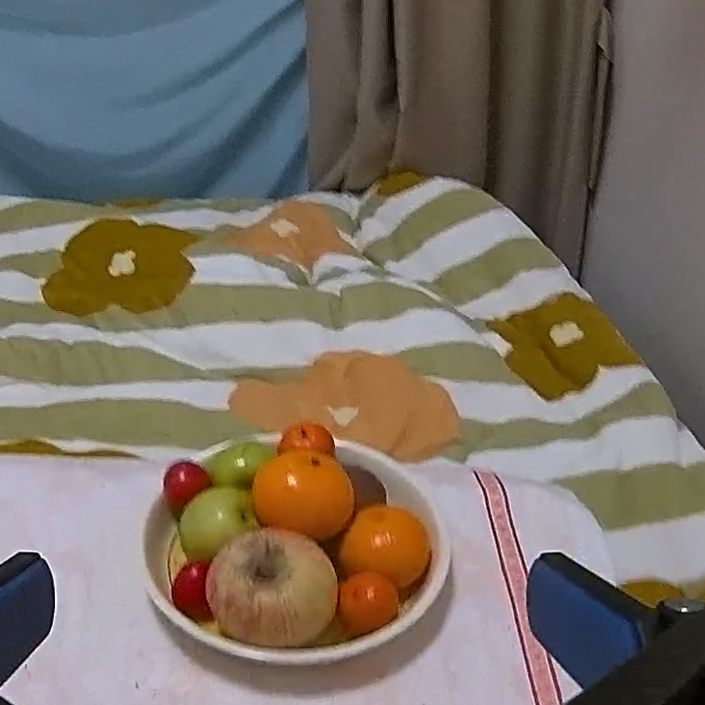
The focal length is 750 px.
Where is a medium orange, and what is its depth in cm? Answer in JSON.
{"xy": [370, 600], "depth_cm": 40.8}
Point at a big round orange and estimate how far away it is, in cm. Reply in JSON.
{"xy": [303, 493], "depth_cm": 43.7}
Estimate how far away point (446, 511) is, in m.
0.526
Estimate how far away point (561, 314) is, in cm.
107.6
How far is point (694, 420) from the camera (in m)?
1.161
